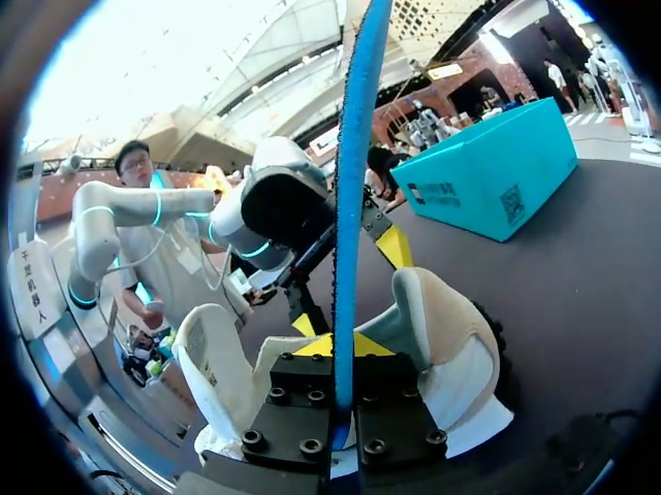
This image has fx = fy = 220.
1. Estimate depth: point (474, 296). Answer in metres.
Approx. 0.20 m.
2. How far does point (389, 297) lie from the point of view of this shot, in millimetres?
Approx. 316 mm.
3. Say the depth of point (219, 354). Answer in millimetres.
Approx. 106 mm.
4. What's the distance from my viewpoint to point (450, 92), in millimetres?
Approx. 4649 mm.
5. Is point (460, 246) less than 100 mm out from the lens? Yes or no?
No.
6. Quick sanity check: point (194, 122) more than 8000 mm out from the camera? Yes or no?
No.
